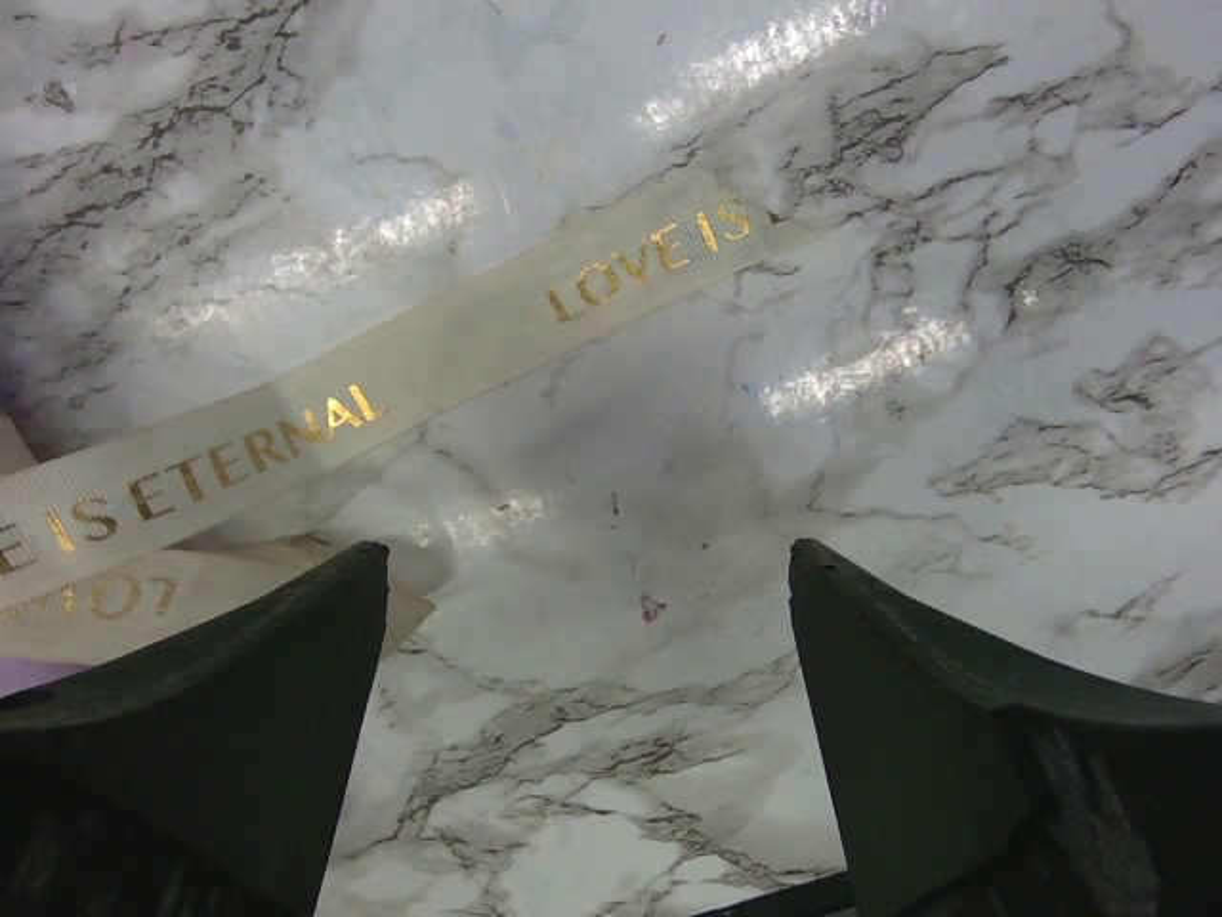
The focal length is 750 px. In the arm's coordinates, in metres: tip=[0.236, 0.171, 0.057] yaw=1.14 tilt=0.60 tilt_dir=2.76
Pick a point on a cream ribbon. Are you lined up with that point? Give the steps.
Cream ribbon: pixel (90, 516)
Going straight down, the gripper lands at: (597, 492)
Gap right in the image ≈ -0.104 m
Gap up in the image ≈ 0.007 m (measured parallel to the ground, though from here the point appears below the landing spot)
Image right, in the arm's axes = (cos(yaw), sin(yaw)) = (cos(1.14), sin(1.14)) = (0.418, 0.909)
Image up, in the arm's axes = (-sin(yaw), cos(yaw)) = (-0.909, 0.418)
Move = gap right · image right + gap up · image up = -0.104 · (0.418, 0.909) + 0.007 · (-0.909, 0.418) = (-0.050, -0.092) m
Target = tip + move = (0.236, 0.171) + (-0.050, -0.092) = (0.186, 0.079) m
Distance to move = √((-0.050)² + (-0.092)²) = 0.105 m
Lined up (within 0.02 m)? 0.105 ≥ 0.02, so no
